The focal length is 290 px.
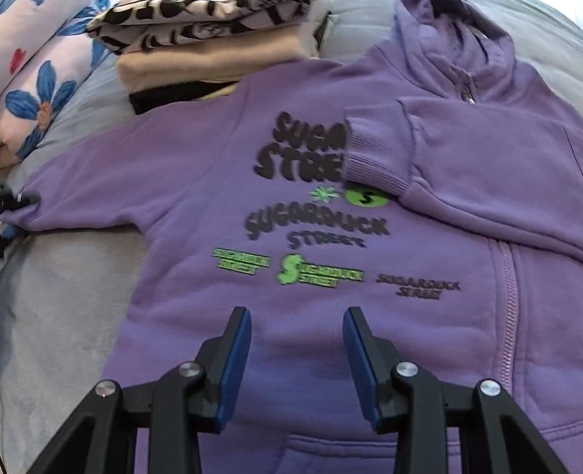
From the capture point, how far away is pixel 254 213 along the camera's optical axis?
19.7cm

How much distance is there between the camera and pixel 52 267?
0.22 metres

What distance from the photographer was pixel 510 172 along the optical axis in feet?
0.60

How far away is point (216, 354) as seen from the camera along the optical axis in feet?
0.28

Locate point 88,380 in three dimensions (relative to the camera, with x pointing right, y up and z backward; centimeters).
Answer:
(-15.2, -10.7, -15.8)

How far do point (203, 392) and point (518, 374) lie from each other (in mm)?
160

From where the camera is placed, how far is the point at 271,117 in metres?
0.25

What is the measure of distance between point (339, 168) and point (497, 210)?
124 millimetres

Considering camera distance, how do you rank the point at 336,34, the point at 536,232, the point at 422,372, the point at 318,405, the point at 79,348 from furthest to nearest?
the point at 336,34 > the point at 79,348 > the point at 536,232 > the point at 318,405 > the point at 422,372

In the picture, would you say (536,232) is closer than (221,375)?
No

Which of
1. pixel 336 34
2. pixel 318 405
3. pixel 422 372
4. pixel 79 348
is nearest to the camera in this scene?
pixel 422 372

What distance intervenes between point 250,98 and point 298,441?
28.9 centimetres

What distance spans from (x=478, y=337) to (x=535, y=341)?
43 millimetres

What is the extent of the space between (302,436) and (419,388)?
3.27 inches

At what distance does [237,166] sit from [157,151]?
104mm

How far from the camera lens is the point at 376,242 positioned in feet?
0.57

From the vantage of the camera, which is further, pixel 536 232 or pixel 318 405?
pixel 536 232

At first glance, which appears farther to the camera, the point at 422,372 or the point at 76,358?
the point at 76,358

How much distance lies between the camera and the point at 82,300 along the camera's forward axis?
0.19 meters

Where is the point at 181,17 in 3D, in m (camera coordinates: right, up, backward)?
(-0.124, 0.245, -0.237)

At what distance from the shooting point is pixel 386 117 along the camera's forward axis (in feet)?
0.74

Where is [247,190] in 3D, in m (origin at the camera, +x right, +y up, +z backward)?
(-0.032, 0.034, -0.210)

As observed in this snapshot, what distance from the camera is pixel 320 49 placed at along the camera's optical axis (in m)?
0.34
